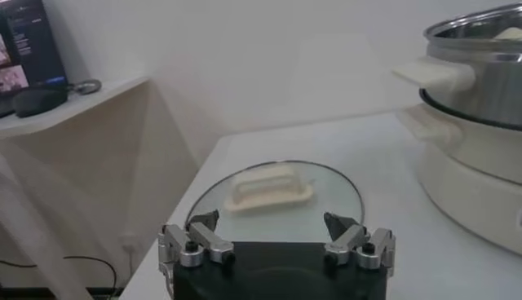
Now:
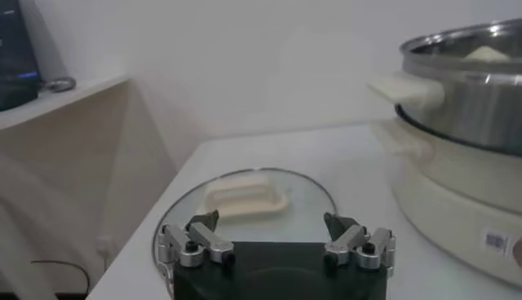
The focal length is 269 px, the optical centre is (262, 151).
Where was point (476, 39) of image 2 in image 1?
[503, 20]
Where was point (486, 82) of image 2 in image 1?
[518, 61]
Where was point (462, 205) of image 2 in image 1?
[493, 188]
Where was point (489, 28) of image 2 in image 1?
[517, 8]
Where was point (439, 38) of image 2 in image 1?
[464, 21]
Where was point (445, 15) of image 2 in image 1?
out of view
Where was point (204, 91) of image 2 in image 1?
[222, 88]
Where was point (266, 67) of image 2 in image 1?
[283, 61]
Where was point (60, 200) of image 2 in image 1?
[87, 199]
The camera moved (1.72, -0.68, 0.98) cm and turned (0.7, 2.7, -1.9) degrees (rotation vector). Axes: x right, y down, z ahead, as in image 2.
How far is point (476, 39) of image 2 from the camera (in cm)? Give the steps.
Match in image 1: (503, 20)
Lens distortion: small
Without the rotation = (503, 20) rotated by (-0.7, -2.7, 1.9) degrees = (484, 37)
Shift in x = 484 − 476 = 8 px, too small to triangulate
Depth by eye ≈ 36.9 cm
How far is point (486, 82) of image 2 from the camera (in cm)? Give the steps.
Match in image 1: (518, 61)
Lens distortion: small
Without the rotation = (518, 61) rotated by (-0.7, -2.7, 1.9) degrees = (497, 76)
Shift in x = 497 − 486 = 11 px
Pixels from centre = 497 − 262 = 235 px
Depth = (focal length × move right − pixels from centre × move ahead) ÷ shift = (269 × 1.72 − 235 × 0.98) ÷ 11 = (462.68 − 230.3) ÷ 11 = 232.38 ÷ 11 = 21.1 cm
